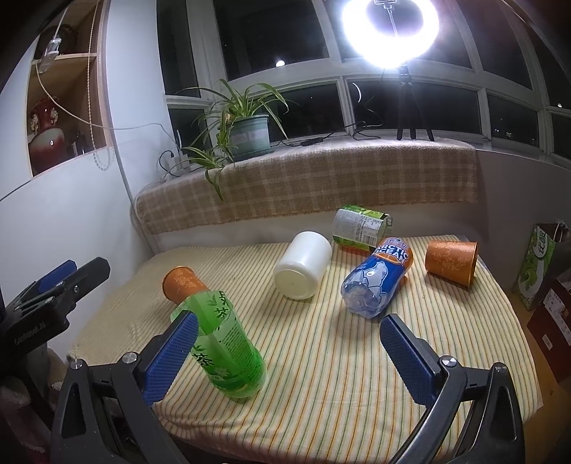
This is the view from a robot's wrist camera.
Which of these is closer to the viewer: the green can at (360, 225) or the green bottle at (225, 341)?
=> The green bottle
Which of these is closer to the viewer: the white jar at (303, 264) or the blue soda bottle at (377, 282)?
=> The blue soda bottle
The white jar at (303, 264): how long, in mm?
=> Approx. 116 millimeters
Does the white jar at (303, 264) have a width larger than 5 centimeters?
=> Yes
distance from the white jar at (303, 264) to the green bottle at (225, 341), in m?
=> Approx. 0.168 meters
